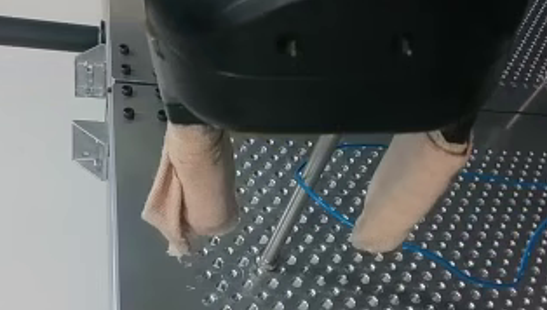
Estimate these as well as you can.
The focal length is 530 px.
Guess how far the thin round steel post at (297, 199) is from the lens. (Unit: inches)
13.9 in
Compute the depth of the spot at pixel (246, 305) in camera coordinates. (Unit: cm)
38.4 cm
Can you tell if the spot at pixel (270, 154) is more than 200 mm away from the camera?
yes
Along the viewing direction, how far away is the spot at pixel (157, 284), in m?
0.376 m
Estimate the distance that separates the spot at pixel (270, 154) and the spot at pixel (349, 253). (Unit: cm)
12.0 cm
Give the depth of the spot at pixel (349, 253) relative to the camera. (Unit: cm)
44.3 cm
